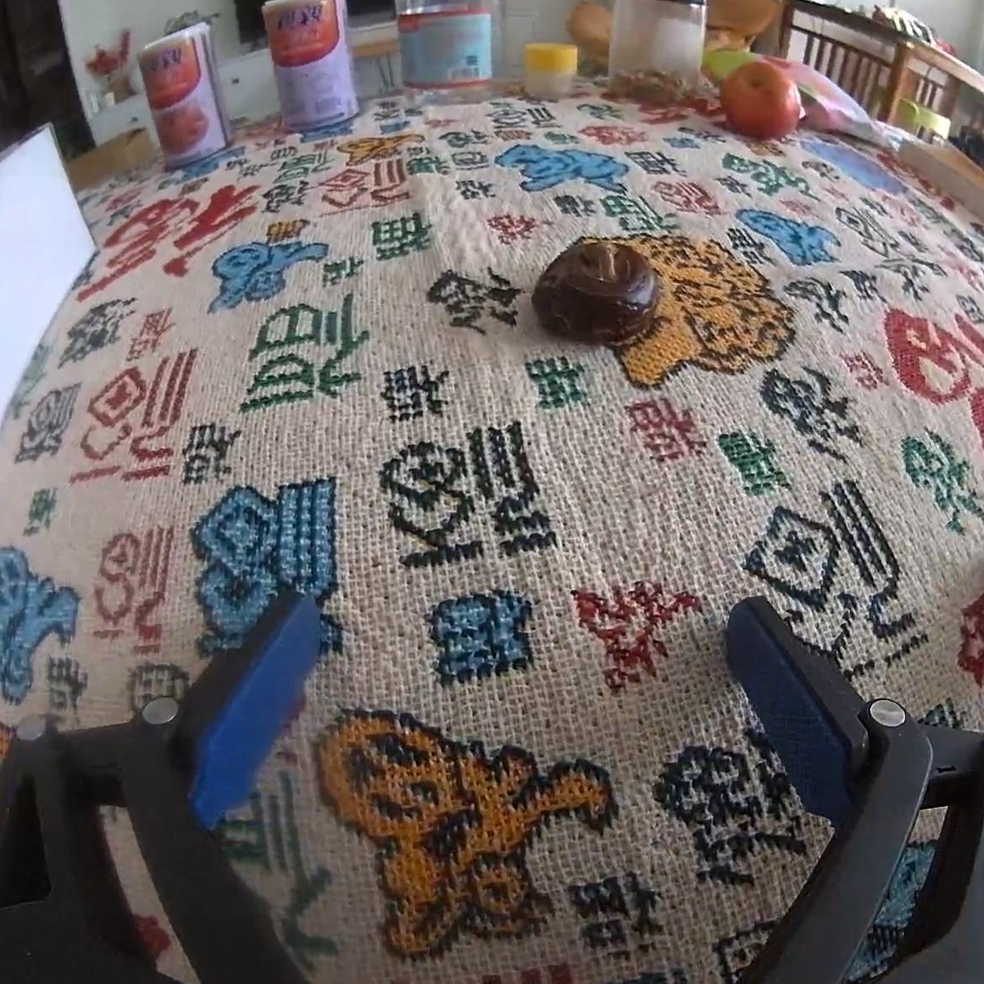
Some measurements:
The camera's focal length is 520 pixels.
To put the orange-red fruit at <760, 97> where the dark brown fruit at <594, 293> is, should it go right or left in the photo?
Left
If the orange-red fruit at <760, 97> were pushed to the dark brown fruit at <594, 293>, would it move closer to the viewer or farther from the viewer?
Closer
Is the dark brown fruit at <594, 293> too wide to go between the gripper's fingers at their full opening of 2 centimetres? Answer yes or no.
Yes
Pretend the robot grabs the small yellow-lidded tub at <551, 64> and brings it to the orange-red fruit at <760, 97>. Does the gripper carry it left or right in the frame?
Right
Which direction in the image, down or up, should the dark brown fruit at <594, 293> be moved toward the black-lidded container at <657, 36>?
Up
In the image, is the dark brown fruit at <594, 293> down or up with respect to the orange-red fruit at <760, 97>?
Down
